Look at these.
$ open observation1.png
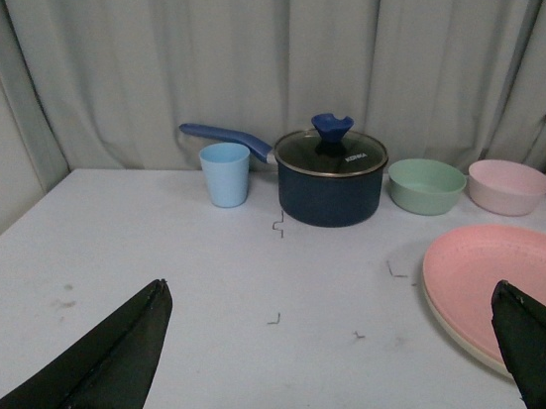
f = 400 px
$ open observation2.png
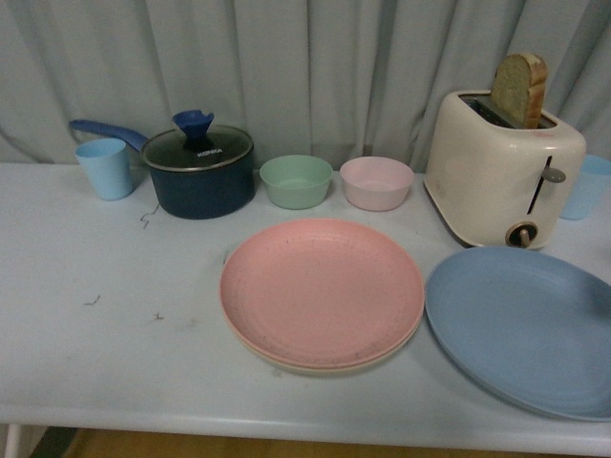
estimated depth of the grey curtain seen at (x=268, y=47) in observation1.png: 58cm
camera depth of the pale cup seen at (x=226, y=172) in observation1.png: 59cm
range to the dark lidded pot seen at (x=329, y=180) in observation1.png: 53cm
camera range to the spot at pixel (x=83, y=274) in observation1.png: 50cm
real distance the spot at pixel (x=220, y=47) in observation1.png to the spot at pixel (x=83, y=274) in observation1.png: 37cm
